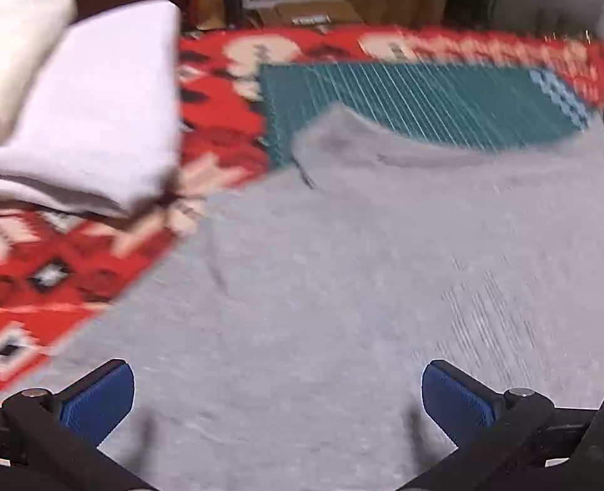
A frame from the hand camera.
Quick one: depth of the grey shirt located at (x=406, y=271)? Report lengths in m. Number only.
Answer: 0.223
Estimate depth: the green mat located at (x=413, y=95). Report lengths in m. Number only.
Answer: 0.353
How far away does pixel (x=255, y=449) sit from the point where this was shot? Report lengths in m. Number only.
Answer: 0.169
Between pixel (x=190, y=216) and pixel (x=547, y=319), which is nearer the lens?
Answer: pixel (x=547, y=319)
